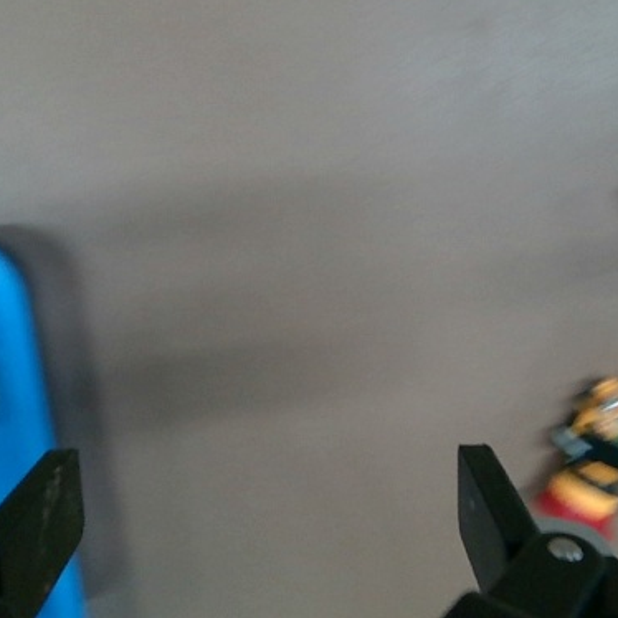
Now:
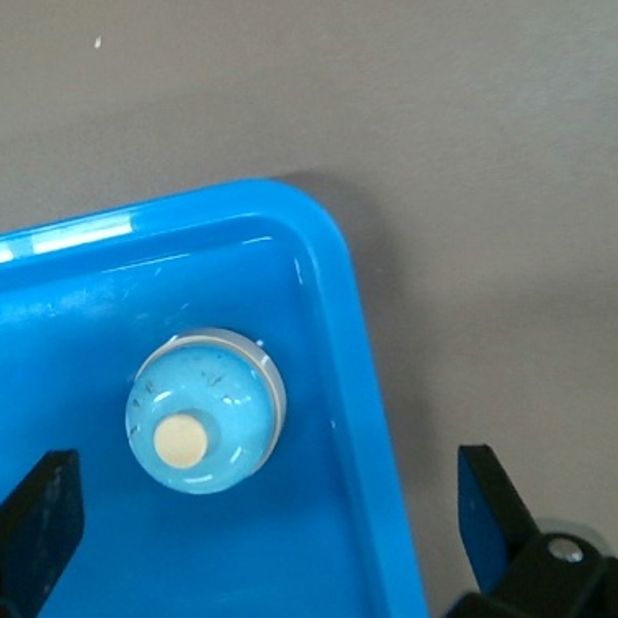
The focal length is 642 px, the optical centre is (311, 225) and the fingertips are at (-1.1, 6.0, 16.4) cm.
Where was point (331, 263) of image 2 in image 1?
[14, 303]
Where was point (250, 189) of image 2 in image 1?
out of view
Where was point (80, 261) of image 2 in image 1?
out of view
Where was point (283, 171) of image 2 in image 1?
out of view
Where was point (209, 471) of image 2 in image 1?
out of view
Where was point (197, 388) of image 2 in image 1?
out of view
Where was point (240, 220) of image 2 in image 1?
out of view
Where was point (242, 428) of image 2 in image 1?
out of view
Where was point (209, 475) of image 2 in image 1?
out of view
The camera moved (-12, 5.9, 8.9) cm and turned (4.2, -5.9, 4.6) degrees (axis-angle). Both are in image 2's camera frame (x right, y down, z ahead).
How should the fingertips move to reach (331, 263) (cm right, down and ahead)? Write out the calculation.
Match in image 1: (14, 303)
Lens distortion: small
Corrected for the turn = (14, 303) rotated by (-4.2, 5.9, -4.6) degrees = (96, 368)
Shift in x = 96 - 331 = -235 px
Pixels from centre = 96 - 311 = -215 px
Depth = (focal length × move right - pixels from centre × move ahead) / shift = (642 × (-12) - (-215) × 8.9) / (-235) = (-7704 - (-1913.5)) / (-235) = -5790.5 / (-235) = 24.6 cm
Right of the camera = (x - centre x) × depth / focal length = (331 - 311) × 24.6 / 642 = 0.8 cm
Down from the camera = (y - centre y) × depth / focal length = (263 - 225) × 24.6 / 642 = 1.5 cm
From the fingertips = (right, down, depth) - fingertips = (0.8, 1.5, 24.6) - (-1.1, 6.0, 16.4) = (1.9, -4.5, 8.2) cm
Between the fingers? no
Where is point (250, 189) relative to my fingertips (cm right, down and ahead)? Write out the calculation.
Match in image 1: out of view, so can't triangulate
Depth by eye ≈ 23.7 cm
Right of the camera = (x - centre x) × depth / focal length = (250 - 311) × 23.7 / 642 = -2.3 cm
Down from the camera = (y - centre y) × depth / focal length = (189 - 225) × 23.7 / 642 = -1.3 cm
From the fingertips = (right, down, depth) - fingertips = (-2.3, -1.3, 23.7) - (-1.1, 6.0, 16.4) = (-1.2, -7.3, 7.3) cm
Between the fingers? no
